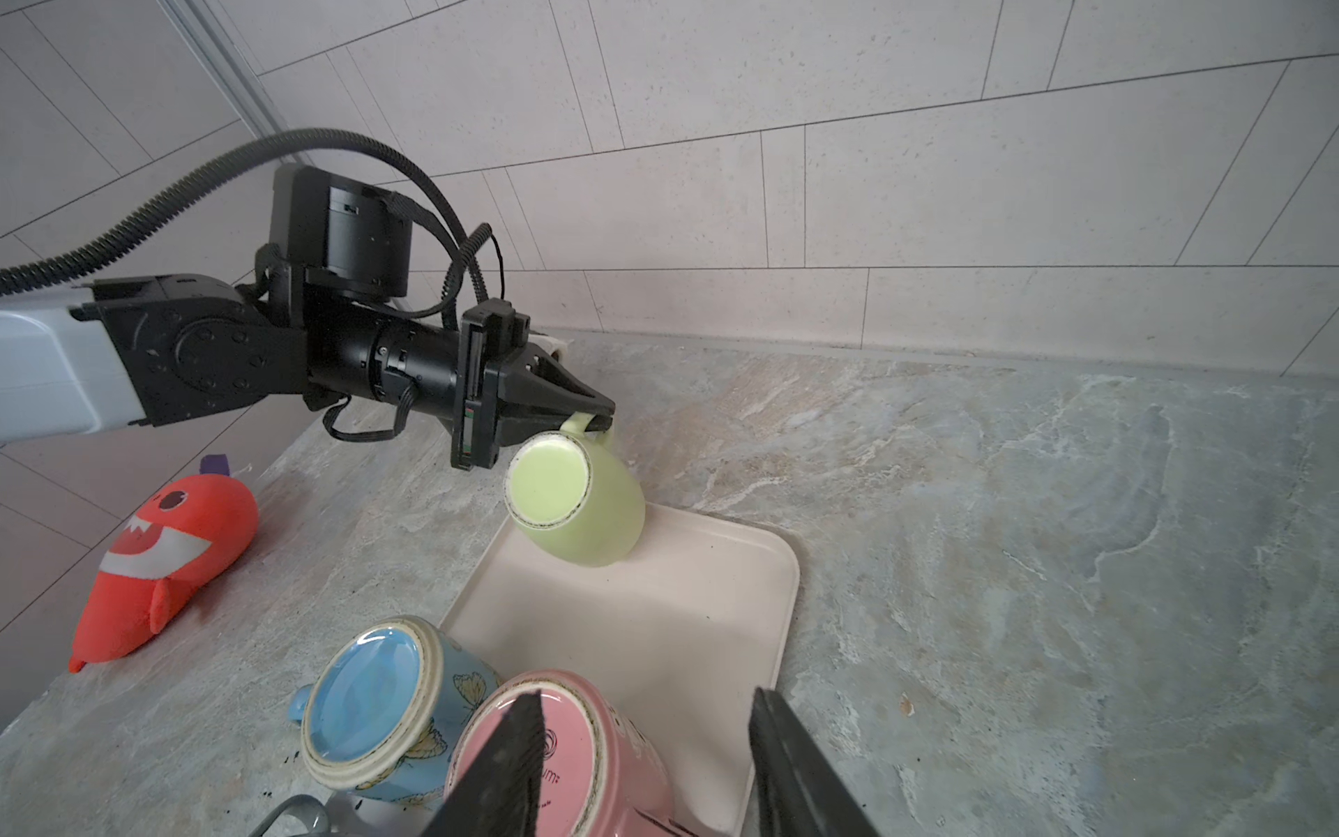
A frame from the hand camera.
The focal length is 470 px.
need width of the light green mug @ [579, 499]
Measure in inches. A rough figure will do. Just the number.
3
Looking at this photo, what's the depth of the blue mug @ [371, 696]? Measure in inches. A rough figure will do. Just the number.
10
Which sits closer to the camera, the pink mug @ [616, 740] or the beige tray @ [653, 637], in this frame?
pink mug
